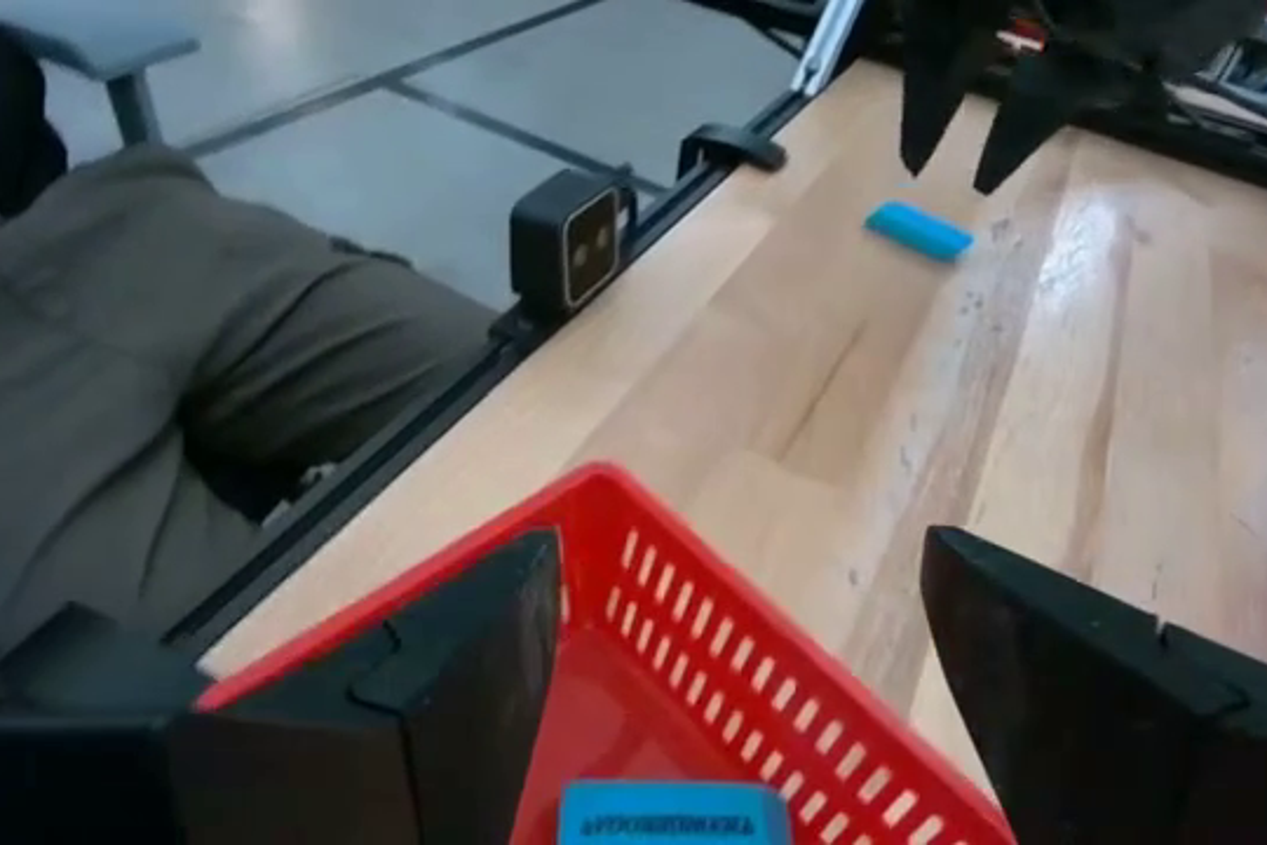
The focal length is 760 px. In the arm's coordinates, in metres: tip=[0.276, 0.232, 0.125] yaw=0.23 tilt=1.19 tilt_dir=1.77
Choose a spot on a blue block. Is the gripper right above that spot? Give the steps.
Blue block: at (613, 810)
Spot straight below the gripper: (675, 818)
Offset right in the picture ≈ -0.015 m
Offset up in the picture ≈ 0.002 m
Picture right, in the arm's axes = (cos(yaw), sin(yaw)) = (cos(0.23), sin(0.23)) = (0.974, 0.228)
Picture up, in the arm's axes = (-sin(yaw), cos(yaw)) = (-0.228, 0.974)
Move = offset right * picture right + offset up * picture up = -0.015 * (0.974, 0.228) + 0.002 * (-0.228, 0.974) = (-0.015, -0.001) m
Target = tip + move = (0.276, 0.232) + (-0.015, -0.001) = (0.261, 0.231) m
Distance to move = sqrt((-0.015)^2 + (-0.001)^2) = 0.015 m
Lined up (within 0.02 m)? 0.015 < 0.02, so yes
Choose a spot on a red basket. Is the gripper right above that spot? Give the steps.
Red basket: at (698, 693)
Spot straight below the gripper: (675, 818)
Offset right in the picture ≈ 0.008 m
Offset up in the picture ≈ 0.037 m
Picture right, in the arm's axes = (cos(yaw), sin(yaw)) = (cos(0.23), sin(0.23)) = (0.974, 0.228)
Picture up, in the arm's axes = (-sin(yaw), cos(yaw)) = (-0.228, 0.974)
Move = offset right * picture right + offset up * picture up = 0.008 * (0.974, 0.228) + 0.037 * (-0.228, 0.974) = (-0.001, 0.038) m
Target = tip + move = (0.276, 0.232) + (-0.001, 0.038) = (0.275, 0.270) m
Distance to move = sqrt((-0.001)^2 + 0.038^2) = 0.038 m
Lined up (within 0.02 m)? 0.038 >= 0.02, so no
